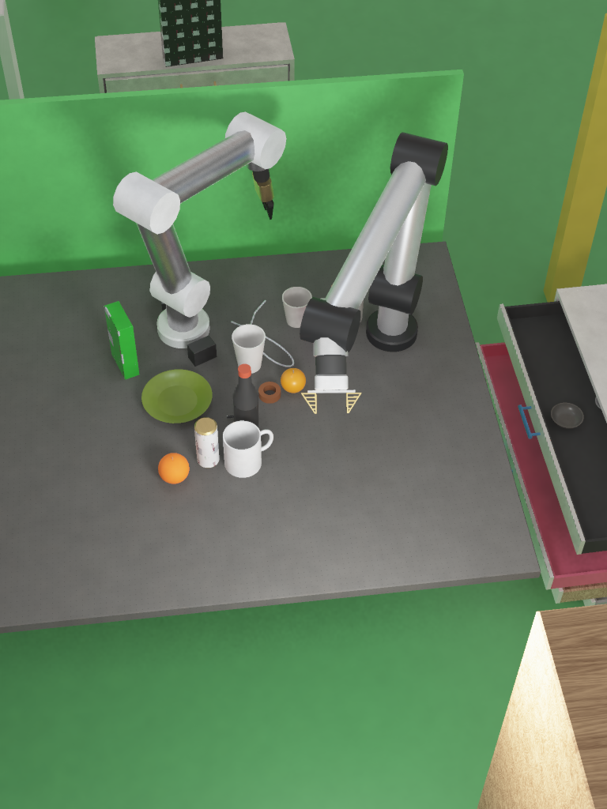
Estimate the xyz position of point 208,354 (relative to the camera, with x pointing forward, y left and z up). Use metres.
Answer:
(3.194, 0.242, 0.128)

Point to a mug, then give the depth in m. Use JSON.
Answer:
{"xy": [243, 448], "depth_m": 3.029}

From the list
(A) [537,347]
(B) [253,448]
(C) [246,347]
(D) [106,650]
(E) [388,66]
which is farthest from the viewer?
(E) [388,66]

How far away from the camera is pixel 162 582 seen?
2.791 meters

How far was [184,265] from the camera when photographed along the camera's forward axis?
3.052 metres

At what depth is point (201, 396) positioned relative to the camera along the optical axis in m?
3.126

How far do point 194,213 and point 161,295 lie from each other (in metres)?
0.371

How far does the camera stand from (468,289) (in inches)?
171.05

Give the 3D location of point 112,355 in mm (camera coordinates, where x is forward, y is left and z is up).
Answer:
(3217, 489, 124)

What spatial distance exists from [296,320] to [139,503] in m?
0.669

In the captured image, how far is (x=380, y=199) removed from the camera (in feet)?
9.530

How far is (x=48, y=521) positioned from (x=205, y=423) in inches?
16.72

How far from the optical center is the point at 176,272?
3039mm

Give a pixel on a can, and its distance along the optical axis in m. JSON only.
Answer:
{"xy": [206, 442], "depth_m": 2.915}

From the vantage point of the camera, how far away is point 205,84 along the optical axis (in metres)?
4.312

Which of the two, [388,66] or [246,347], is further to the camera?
[388,66]

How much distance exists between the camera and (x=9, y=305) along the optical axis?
3330 millimetres

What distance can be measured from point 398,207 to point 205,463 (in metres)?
0.749

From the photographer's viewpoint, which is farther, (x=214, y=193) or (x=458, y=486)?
(x=214, y=193)
